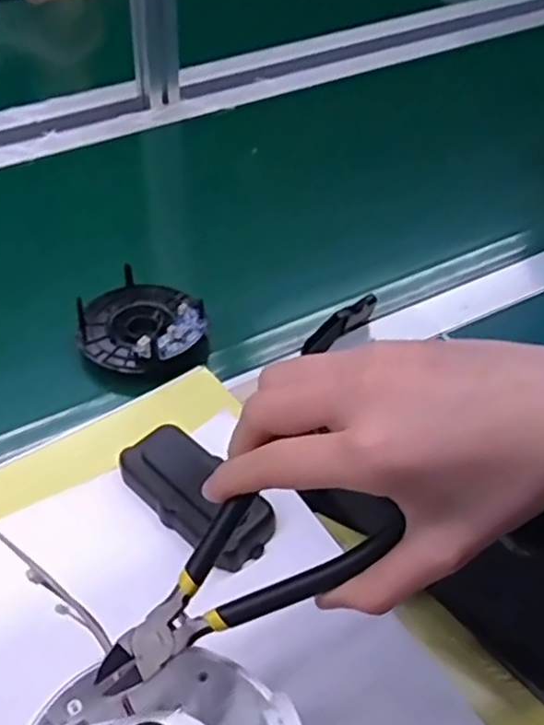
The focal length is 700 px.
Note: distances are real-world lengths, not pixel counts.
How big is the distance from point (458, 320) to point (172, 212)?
0.51 meters

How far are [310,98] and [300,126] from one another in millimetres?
38

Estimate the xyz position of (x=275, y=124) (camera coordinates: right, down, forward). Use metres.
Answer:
(0.001, -0.306, 0.947)

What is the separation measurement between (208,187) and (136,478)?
24.43 inches

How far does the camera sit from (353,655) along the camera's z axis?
351 millimetres

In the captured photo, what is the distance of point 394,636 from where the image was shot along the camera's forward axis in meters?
0.36

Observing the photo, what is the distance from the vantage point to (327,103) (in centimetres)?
93.6

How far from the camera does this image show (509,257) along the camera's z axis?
680 millimetres

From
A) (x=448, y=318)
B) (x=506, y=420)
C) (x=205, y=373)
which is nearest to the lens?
(x=506, y=420)

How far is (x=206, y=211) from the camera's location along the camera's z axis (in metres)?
0.99

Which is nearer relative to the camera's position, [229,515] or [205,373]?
[229,515]

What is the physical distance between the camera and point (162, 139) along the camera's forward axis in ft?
2.96

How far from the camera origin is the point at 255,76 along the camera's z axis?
91.1 cm

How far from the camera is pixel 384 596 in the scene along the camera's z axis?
25.4 centimetres

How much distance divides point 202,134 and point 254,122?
2.71 inches

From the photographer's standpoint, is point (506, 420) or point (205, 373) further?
point (205, 373)

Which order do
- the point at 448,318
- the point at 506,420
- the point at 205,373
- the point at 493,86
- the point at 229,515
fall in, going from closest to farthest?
the point at 506,420 → the point at 229,515 → the point at 205,373 → the point at 448,318 → the point at 493,86

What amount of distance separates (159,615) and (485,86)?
2.576 feet

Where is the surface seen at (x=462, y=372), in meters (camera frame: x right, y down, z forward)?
(0.065, 0.005, 0.251)

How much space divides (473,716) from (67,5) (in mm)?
1512

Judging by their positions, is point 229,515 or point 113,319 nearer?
point 229,515

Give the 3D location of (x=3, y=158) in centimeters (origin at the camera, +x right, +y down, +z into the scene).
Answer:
(-28.7, -21.4, 74.2)

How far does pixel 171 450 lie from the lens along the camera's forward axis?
438mm
